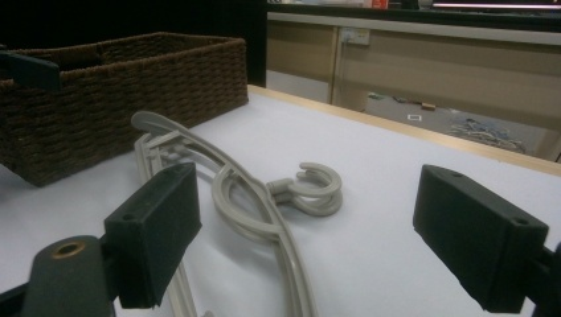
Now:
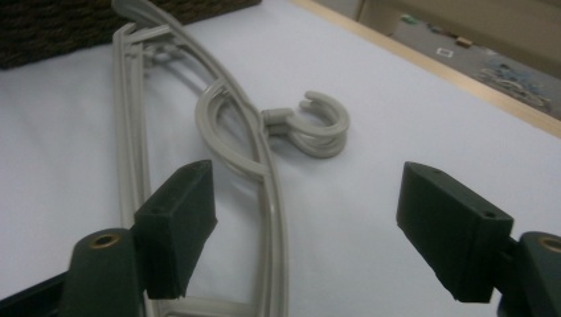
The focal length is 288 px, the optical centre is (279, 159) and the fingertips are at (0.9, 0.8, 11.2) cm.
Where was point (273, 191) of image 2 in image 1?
[289, 245]
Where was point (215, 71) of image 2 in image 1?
[221, 159]
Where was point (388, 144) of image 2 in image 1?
[380, 196]
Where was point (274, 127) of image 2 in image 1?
[279, 196]
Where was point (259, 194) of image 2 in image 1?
[277, 254]
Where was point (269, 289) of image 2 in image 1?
out of view
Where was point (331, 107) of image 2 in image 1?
[323, 172]
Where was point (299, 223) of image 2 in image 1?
[317, 274]
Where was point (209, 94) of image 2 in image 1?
[220, 177]
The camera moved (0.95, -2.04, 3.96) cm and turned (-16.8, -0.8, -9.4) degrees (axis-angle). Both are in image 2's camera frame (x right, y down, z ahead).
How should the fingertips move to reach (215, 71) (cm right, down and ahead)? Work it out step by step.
Same point in image 1: (221, 159)
Lens distortion: small, but the shift is too small to rely on once the turn is undone
Estimated depth: about 28.4 cm
Right of the camera = (x - centre x) * depth / focal length = (215 - 279) * 28.4 / 288 = -6.3 cm
Down from the camera = (y - centre y) * depth / focal length = (71 - 159) * 28.4 / 288 = -8.7 cm
From the fingertips = (right, down, depth) - fingertips = (-6.3, -8.7, 28.4) - (0.9, 0.8, 11.2) = (-7.2, -9.5, 17.2) cm
Is that point where the fingertips would close? no
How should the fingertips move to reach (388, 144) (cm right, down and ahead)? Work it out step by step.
Same point in image 1: (380, 196)
Lens distortion: small
With the camera's turn undone = (380, 196) rotated by (16.8, 0.8, 9.4) degrees = (384, 128)
Disparity in y = 128 - 144 = -16 px
Pixels from centre = 128 - 159 = -31 px
Depth = (focal length * move down - pixels from centre * move ahead) / disparity = (288 * (-2.04) - (-31) * 3.96) / (-16) = (-587.52 - (-122.76)) / (-16) = -464.76 / (-16) = 29.0 cm
Right of the camera = (x - centre x) * depth / focal length = (388 - 279) * 29.0 / 288 = 11.0 cm
Down from the camera = (y - centre y) * depth / focal length = (144 - 159) * 29.0 / 288 = -1.5 cm
From the fingertips = (right, down, depth) - fingertips = (11.0, -1.5, 29.0) - (0.9, 0.8, 11.2) = (10.1, -2.3, 17.8) cm
Is that point where the fingertips would close? no
